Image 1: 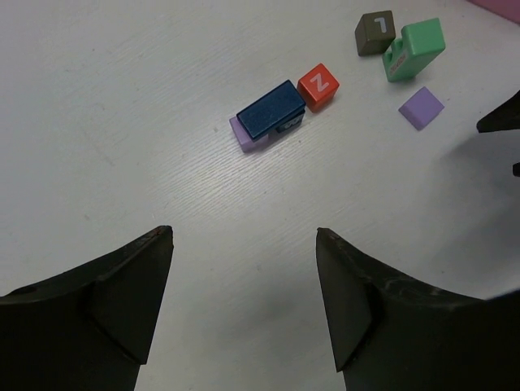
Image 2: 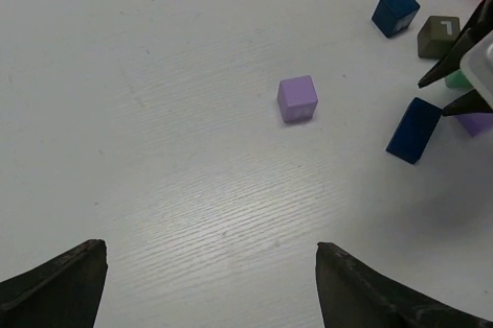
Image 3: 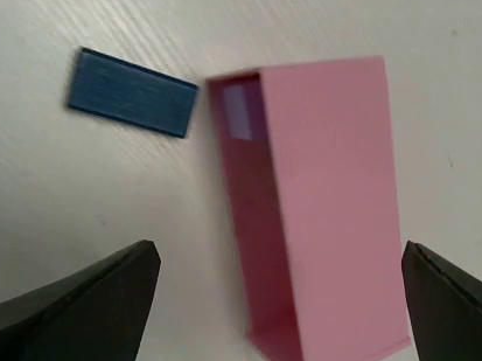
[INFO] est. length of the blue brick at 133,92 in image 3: 2.3 inches
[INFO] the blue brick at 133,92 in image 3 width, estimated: 1.2 inches
